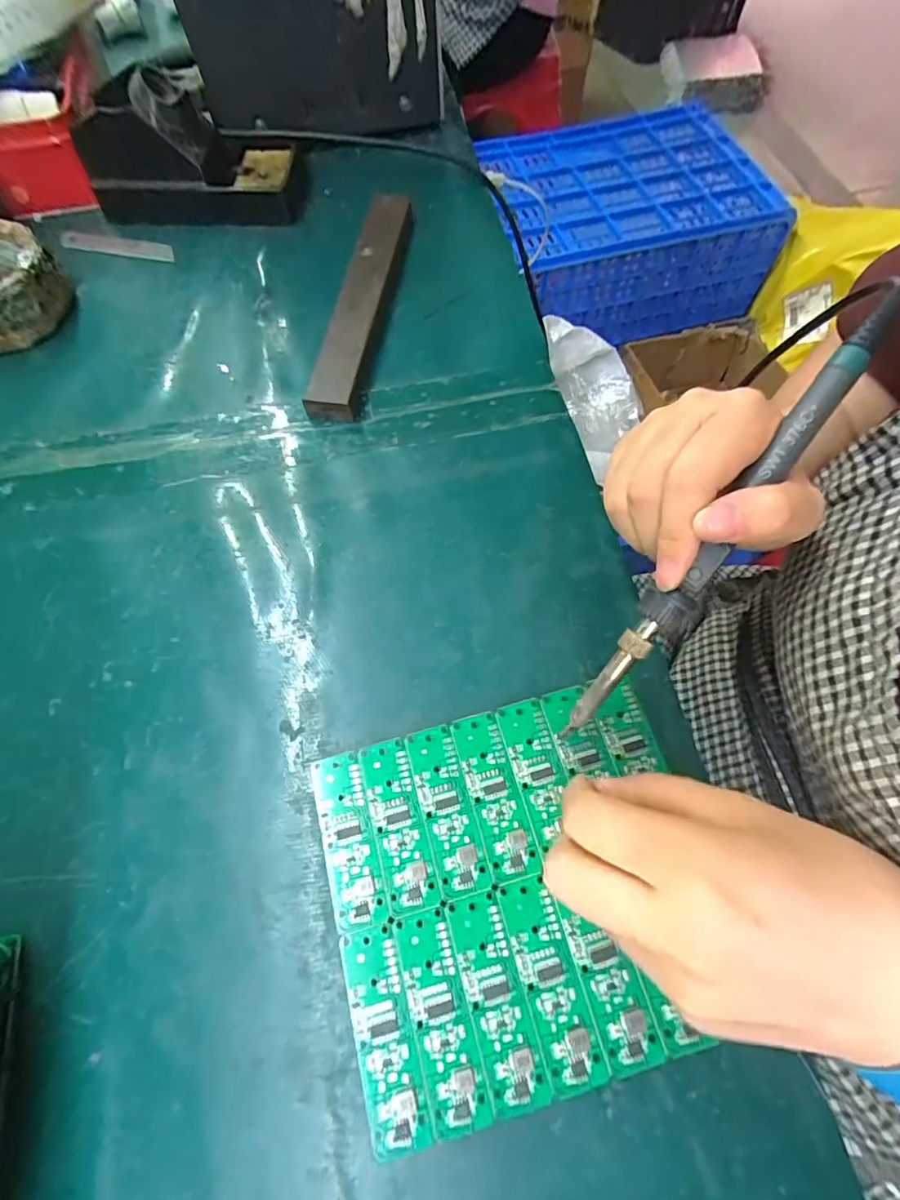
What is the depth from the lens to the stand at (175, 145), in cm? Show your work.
Opposite edges: (77, 152), (302, 152)
Physical span parallel to the image plane ≈ 17.3 cm
Span in pixels = 302 - 77 = 225 px
Focal length ≈ 530 px
Distance = focal length * physical span / span in pixels = 530 * 17.3 / 225 = 40.8 cm
